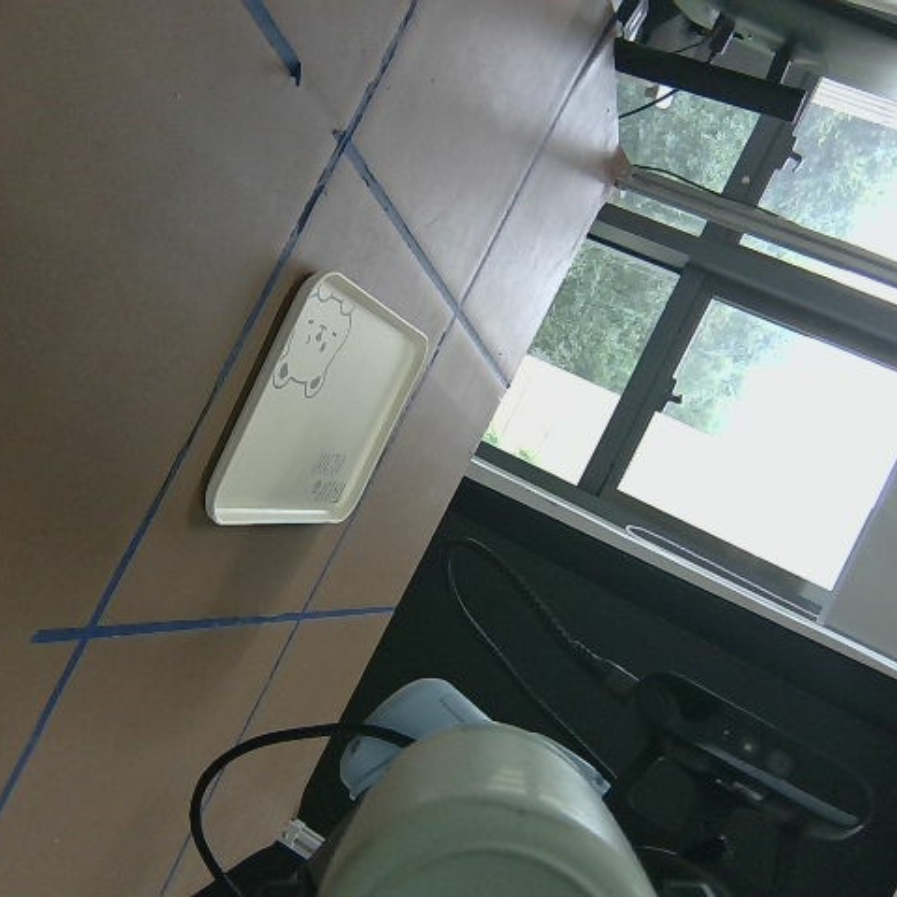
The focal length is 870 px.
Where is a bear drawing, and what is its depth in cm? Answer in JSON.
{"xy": [324, 322], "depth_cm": 72.0}
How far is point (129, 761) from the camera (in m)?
0.76
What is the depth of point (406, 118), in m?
0.70
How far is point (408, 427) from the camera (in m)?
1.04
